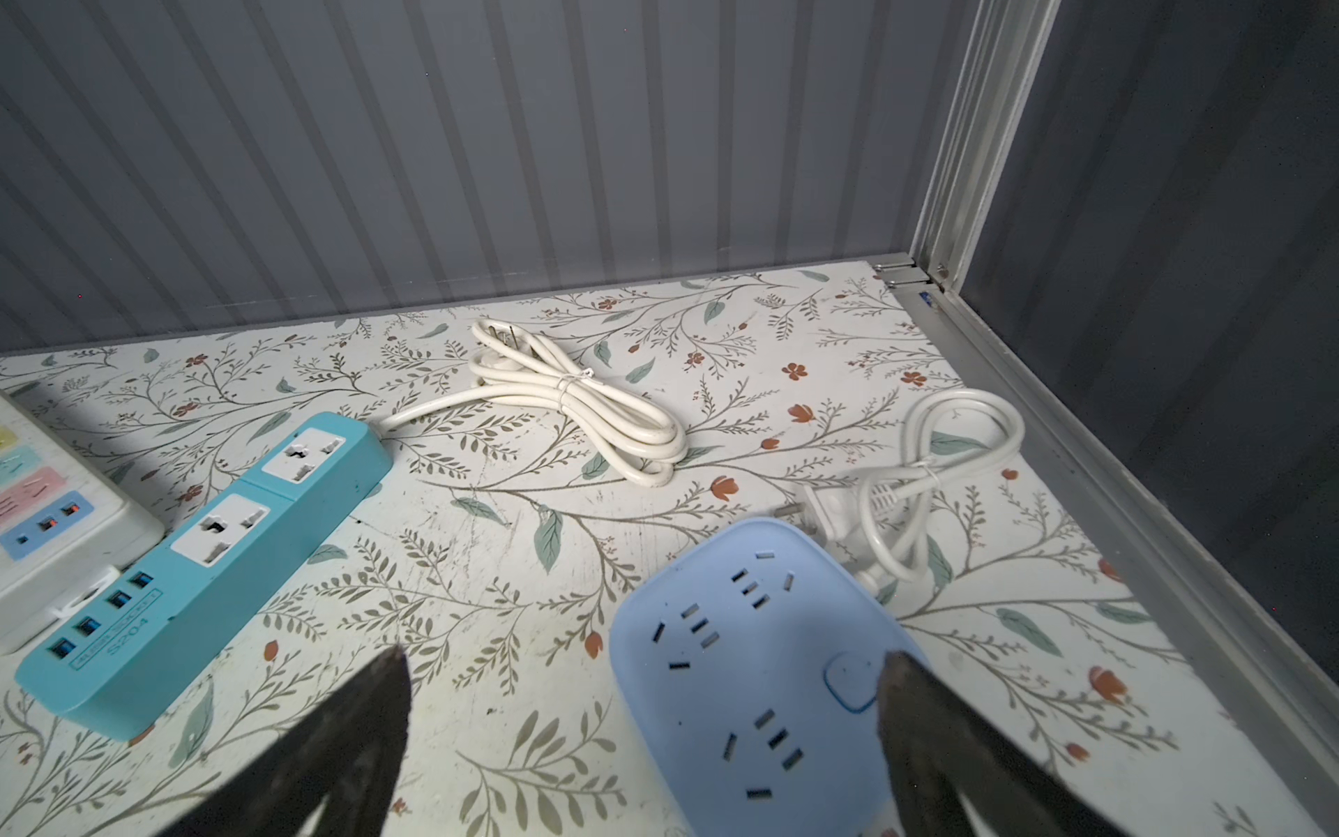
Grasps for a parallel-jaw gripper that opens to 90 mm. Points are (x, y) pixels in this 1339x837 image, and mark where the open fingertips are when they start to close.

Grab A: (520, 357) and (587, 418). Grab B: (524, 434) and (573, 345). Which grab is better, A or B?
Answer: B

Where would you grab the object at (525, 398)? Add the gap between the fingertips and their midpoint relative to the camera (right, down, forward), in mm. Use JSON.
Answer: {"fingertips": [[540, 441], [583, 354]], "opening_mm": 84, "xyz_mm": [-55, -9, 320]}

